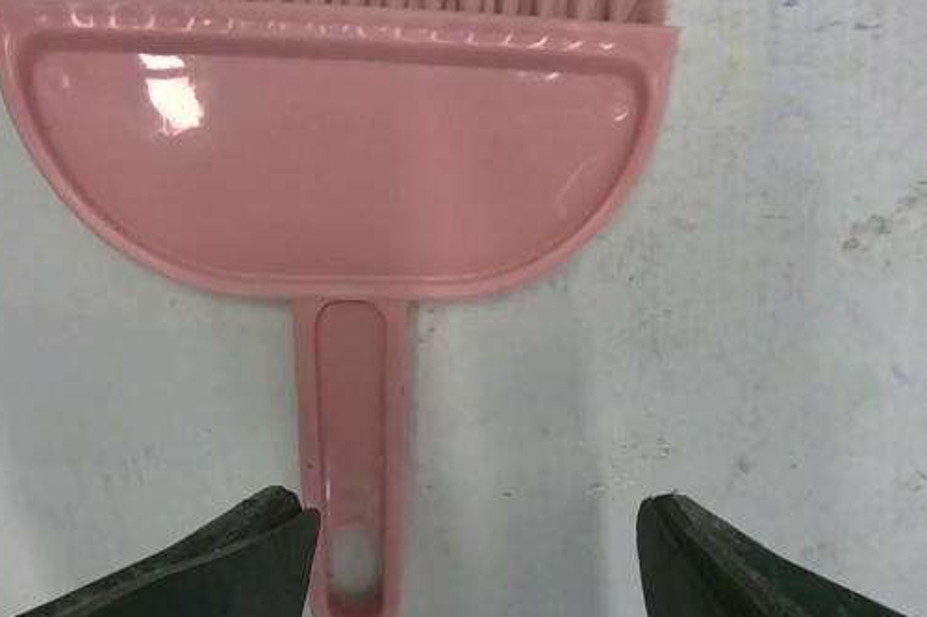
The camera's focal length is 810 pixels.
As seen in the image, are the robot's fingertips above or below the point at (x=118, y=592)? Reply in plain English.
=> In the image, the robot's fingertips are above the point at (x=118, y=592).
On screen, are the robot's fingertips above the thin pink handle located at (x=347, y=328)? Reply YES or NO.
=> NO.
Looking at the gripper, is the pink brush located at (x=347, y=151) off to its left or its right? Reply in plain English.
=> To line up with the pink brush located at (x=347, y=151), the gripper must shift left.
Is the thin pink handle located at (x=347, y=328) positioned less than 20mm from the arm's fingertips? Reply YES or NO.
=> NO
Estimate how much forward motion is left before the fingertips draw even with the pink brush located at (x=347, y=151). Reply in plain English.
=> The along-axis distance from the fingertips to the pink brush located at (x=347, y=151) works out to 57mm.
